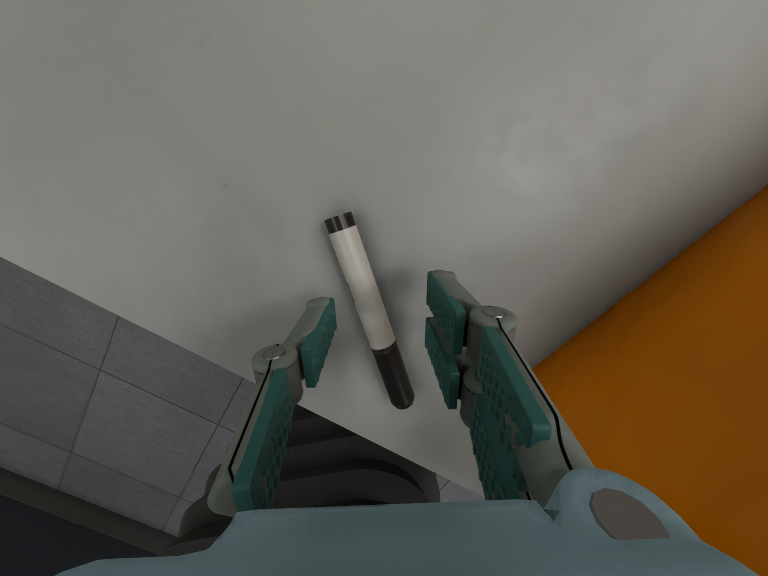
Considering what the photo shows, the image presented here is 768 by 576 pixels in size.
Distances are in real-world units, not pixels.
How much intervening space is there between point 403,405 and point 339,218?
0.422 feet

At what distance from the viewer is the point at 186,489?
1261 millimetres

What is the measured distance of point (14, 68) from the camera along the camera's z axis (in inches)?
5.79

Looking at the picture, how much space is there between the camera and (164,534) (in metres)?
1.34

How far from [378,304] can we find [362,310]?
0.034 feet

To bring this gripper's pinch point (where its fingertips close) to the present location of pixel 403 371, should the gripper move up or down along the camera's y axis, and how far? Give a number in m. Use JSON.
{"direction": "down", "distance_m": 0.037}

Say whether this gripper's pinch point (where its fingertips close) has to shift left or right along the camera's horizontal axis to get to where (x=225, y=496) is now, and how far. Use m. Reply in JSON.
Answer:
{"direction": "left", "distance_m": 0.033}

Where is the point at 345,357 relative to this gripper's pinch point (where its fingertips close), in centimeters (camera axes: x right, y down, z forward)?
(-2.6, 3.1, 6.6)

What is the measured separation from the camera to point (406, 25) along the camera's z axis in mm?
139

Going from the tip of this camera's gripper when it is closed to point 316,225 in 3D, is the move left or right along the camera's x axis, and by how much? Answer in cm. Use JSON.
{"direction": "left", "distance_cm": 4.1}

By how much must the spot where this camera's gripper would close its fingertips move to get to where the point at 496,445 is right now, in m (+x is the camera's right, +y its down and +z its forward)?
(0.032, 0.024, -0.055)

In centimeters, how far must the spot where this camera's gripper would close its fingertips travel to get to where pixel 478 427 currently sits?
5.9

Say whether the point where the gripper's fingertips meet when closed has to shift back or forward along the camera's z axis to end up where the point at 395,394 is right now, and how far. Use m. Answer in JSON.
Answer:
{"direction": "forward", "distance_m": 0.054}

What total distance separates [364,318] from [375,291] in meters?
0.02

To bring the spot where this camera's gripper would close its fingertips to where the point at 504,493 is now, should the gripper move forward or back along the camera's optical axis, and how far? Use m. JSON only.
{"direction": "back", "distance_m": 0.066}

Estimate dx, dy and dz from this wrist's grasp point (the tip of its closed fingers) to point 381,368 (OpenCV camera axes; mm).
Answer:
(0, 34, 50)

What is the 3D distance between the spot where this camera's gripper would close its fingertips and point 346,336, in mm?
68

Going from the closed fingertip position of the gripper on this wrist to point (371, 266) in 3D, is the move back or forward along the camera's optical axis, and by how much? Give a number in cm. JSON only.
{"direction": "forward", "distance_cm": 4.6}

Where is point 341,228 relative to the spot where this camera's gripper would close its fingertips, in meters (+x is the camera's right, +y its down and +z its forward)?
(-0.023, -0.052, 0.023)

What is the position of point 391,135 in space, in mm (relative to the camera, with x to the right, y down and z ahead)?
(4, -86, 154)
